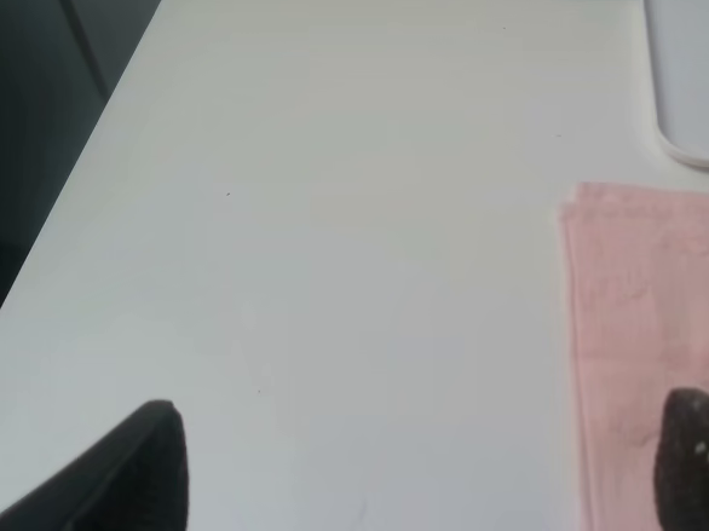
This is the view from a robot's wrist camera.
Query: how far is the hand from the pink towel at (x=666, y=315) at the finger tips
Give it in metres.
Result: 0.311 meters
